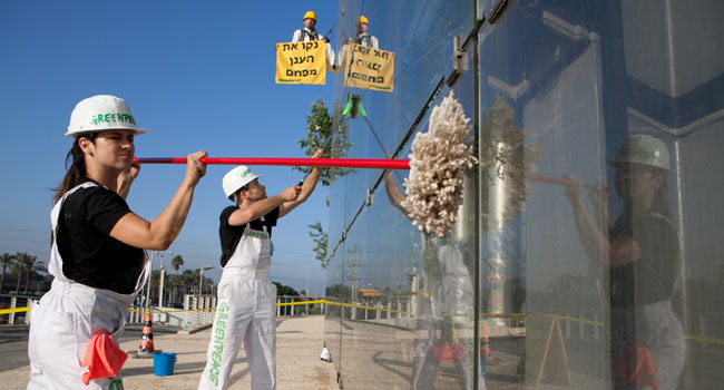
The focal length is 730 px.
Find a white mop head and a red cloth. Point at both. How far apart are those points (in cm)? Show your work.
White mop head: pixel (438, 168), depth ≈ 213.7 cm
Red cloth: pixel (101, 359), depth ≈ 243.7 cm
Difference across the image ≈ 125.3 cm
Depth difference = 243.7 - 213.7 = 30.0 cm
Straight-line distance = √(difference across the image² + depth difference²) = √(125.3² + 30.0²) = 128.8 cm
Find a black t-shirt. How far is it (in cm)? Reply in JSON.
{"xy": [97, 241], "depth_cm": 259.8}
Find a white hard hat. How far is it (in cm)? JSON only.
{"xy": [101, 116], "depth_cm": 272.3}
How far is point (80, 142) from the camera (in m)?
2.775
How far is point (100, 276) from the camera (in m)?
2.603
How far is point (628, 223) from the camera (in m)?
1.386
